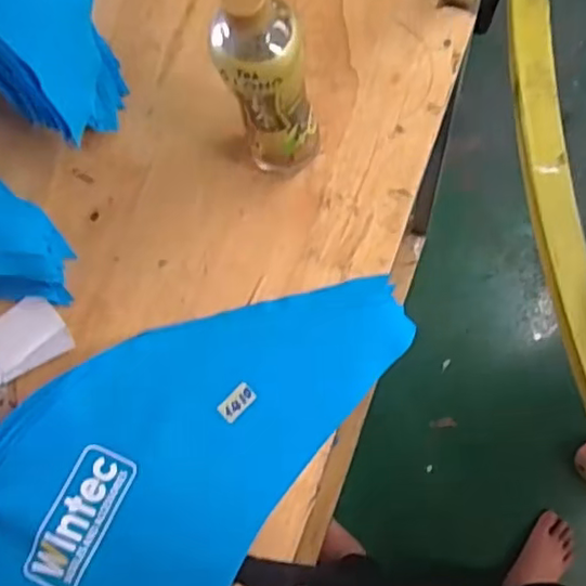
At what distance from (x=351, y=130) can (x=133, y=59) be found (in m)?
0.220

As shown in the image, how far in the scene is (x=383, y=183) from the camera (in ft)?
2.071

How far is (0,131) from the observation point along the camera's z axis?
68.9cm

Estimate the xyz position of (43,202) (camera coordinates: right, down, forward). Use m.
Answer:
(-0.228, -0.079, 0.662)

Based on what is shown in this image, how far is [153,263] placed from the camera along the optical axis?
2.106ft

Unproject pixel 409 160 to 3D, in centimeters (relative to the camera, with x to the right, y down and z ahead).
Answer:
(11.1, -11.7, 63.2)

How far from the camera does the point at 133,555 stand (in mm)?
572

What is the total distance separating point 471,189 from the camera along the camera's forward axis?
4.626 feet

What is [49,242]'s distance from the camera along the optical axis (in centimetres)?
59.9

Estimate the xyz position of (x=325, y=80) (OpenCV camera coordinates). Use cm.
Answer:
(3.4, -19.4, 66.1)

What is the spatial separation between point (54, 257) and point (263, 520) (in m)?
0.291

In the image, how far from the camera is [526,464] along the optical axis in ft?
4.270

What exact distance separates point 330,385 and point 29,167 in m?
0.354

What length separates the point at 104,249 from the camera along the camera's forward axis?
65.0 centimetres

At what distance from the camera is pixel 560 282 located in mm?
698
